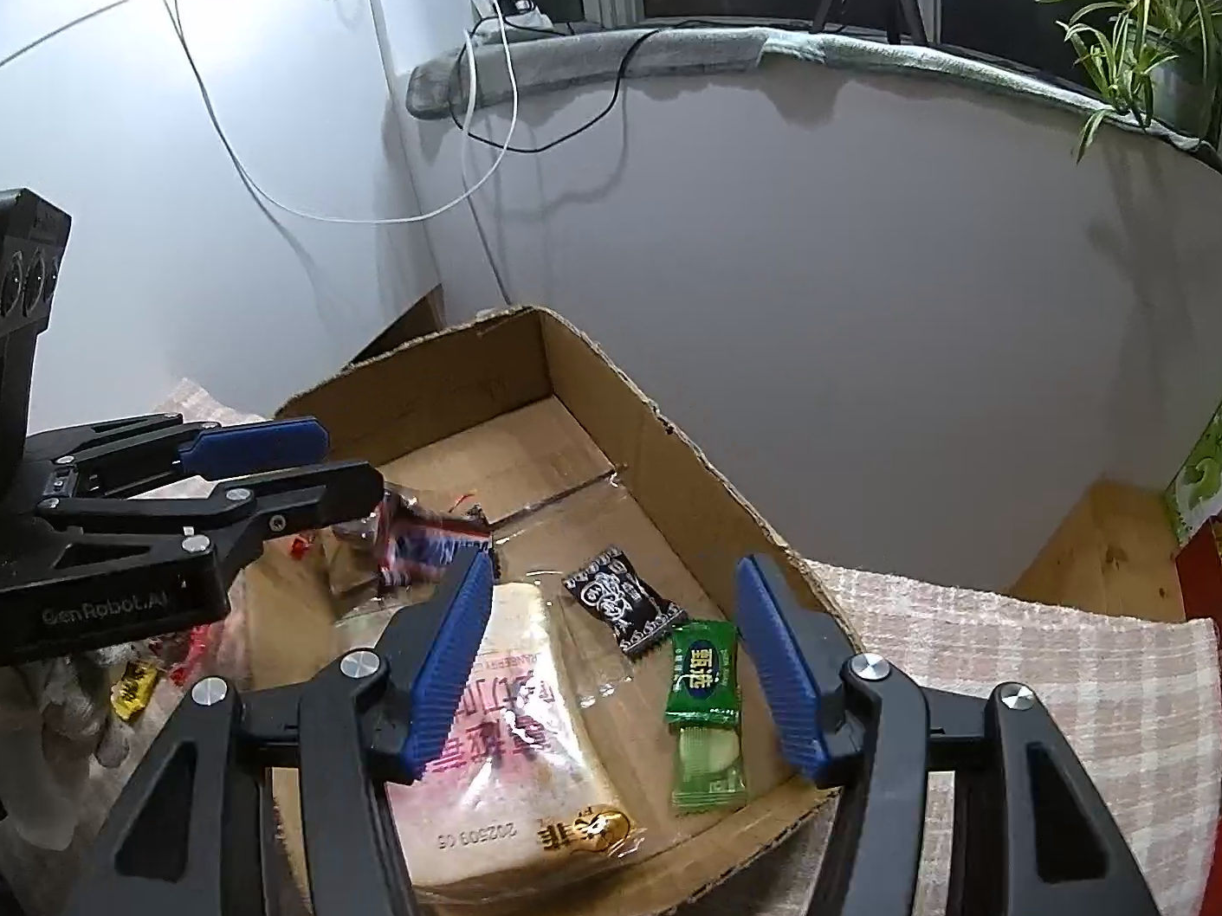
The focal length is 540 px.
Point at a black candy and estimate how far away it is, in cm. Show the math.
Position in the image: (624, 597)
Opposite edges: (602, 621), (645, 581)
Span in pixels = √((645 - 602)² + (621 - 581)²) = 59 px
True span ≈ 2.4 cm
Depth = focal length × true span / span in pixels = 540 × 2.4 / 59 = 22.0 cm
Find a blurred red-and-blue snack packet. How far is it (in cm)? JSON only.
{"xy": [417, 541], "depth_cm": 19.5}
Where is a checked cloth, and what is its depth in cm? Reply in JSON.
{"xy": [1040, 658], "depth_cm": 15.8}
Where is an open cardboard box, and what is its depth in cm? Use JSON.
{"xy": [659, 450], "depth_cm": 21.3}
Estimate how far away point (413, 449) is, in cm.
29.0
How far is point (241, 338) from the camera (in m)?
0.46
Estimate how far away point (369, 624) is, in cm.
17.8
